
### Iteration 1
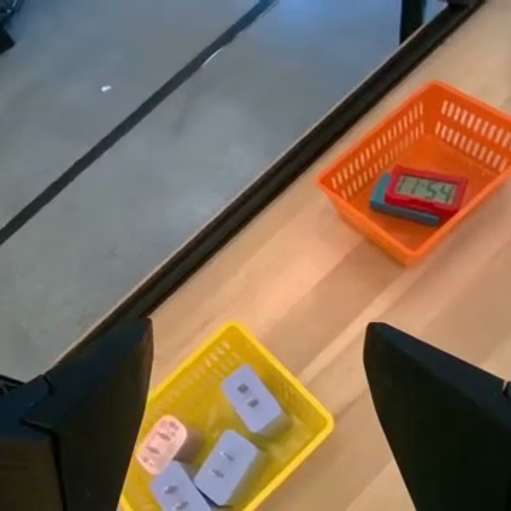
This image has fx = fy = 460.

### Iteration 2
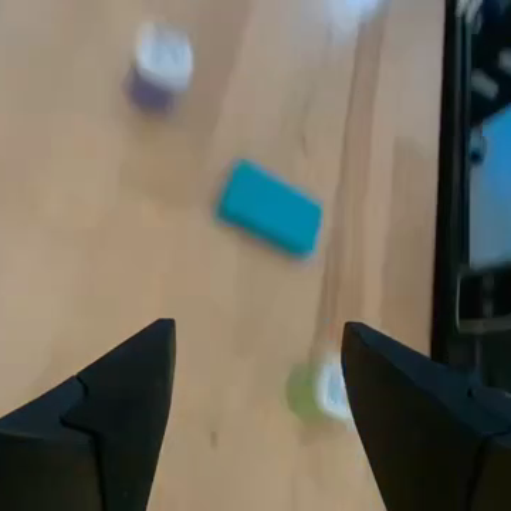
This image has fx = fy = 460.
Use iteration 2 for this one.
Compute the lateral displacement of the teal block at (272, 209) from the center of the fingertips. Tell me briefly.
Close to 1.0 in to the right.

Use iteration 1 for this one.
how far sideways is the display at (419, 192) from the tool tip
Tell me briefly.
Just about 6.6 in to the right.

